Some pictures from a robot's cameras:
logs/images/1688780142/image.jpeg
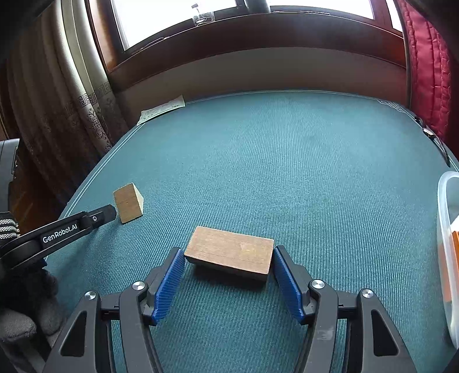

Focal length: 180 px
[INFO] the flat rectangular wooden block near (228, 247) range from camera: 116mm
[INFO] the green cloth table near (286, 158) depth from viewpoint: 198mm
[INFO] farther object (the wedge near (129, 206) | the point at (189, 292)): the wedge near (129, 206)
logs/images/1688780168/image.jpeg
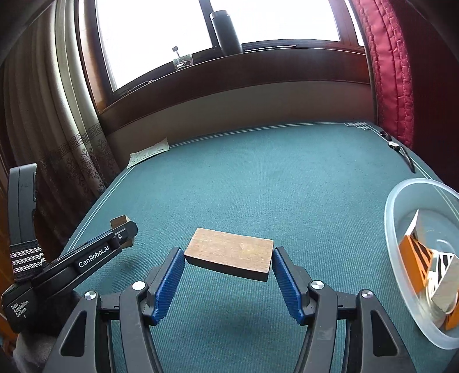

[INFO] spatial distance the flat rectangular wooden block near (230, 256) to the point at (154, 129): 628mm
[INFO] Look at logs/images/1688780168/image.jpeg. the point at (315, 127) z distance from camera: 422mm
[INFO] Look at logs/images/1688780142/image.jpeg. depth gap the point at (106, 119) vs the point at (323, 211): 438mm
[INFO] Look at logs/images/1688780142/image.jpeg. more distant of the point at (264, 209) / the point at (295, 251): the point at (264, 209)
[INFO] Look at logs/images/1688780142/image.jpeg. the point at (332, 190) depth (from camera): 152mm
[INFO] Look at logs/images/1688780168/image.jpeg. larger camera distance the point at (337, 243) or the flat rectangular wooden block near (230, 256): the point at (337, 243)
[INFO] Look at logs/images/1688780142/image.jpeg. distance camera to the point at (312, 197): 152mm
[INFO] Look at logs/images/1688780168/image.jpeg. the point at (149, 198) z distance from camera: 320mm
